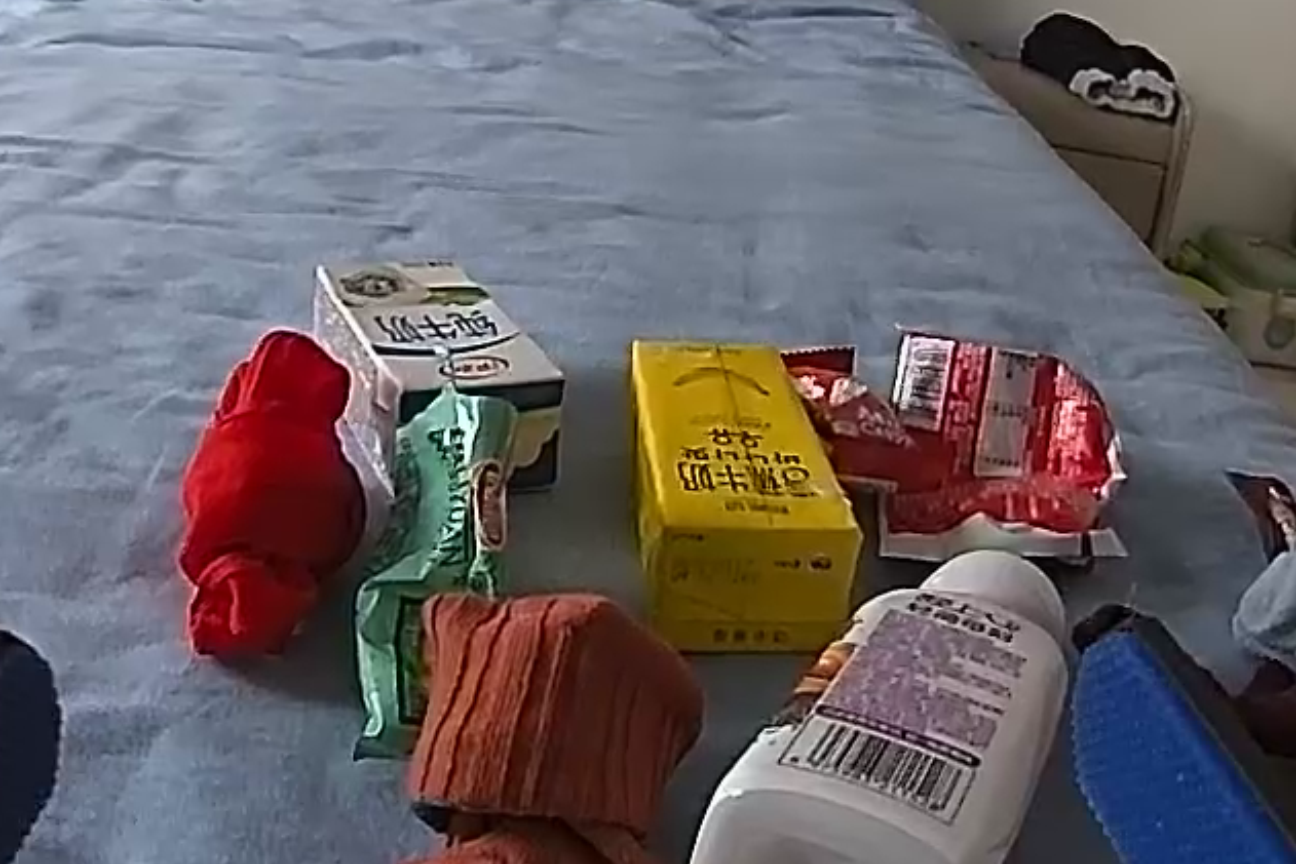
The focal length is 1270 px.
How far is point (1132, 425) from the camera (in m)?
0.483
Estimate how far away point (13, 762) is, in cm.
9.9
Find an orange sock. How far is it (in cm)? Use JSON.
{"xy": [553, 764], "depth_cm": 20.7}
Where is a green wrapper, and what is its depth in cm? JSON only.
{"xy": [434, 559], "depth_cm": 28.2}
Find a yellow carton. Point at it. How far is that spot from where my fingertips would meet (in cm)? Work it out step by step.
Where the fingertips would meet: pixel (564, 617), depth: about 13.1 cm
Yellow carton: pixel (732, 491), depth: about 31.2 cm
Forward = object depth - fingertip depth = 31.2 - 13.1 = 18.1 cm
Right of the fingertips: about 4.1 cm
Down from the fingertips: about 1.6 cm
Total distance = sqrt(forward^2 + right^2 + down^2) = sqrt(18.1^2 + 4.1^2 + 1.6^2) = 18.6 cm
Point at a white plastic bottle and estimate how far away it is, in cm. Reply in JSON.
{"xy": [882, 795], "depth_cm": 18.3}
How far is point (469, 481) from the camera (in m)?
0.284
